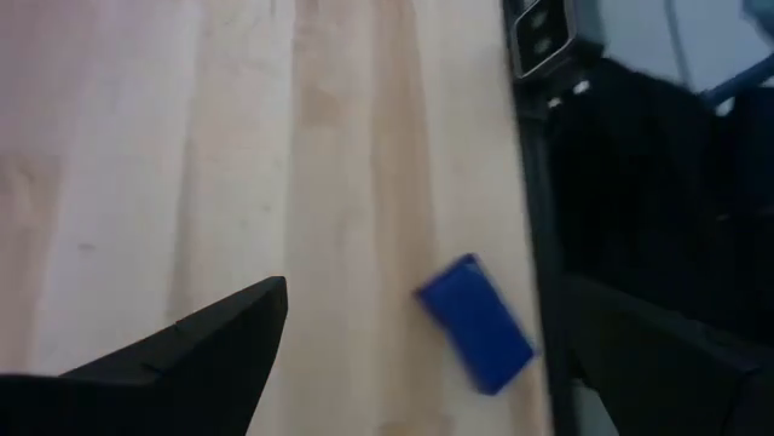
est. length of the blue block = 60 millimetres.
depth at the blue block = 189 millimetres.
